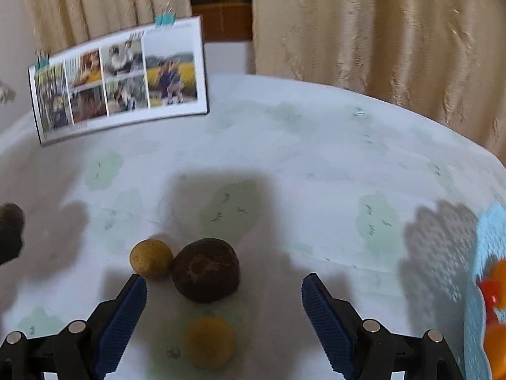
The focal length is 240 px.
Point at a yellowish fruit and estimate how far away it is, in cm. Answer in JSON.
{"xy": [210, 343], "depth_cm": 10.7}
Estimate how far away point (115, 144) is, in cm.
28.0
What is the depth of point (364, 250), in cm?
15.4
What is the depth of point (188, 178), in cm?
21.9
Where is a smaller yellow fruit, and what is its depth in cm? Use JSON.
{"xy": [151, 258], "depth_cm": 14.1}
